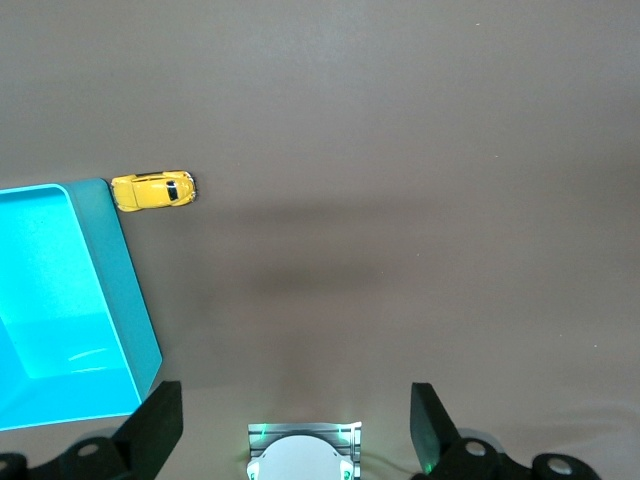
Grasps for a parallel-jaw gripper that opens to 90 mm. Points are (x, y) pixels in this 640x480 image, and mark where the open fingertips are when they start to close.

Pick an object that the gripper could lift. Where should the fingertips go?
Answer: [[149, 165], [161, 212]]

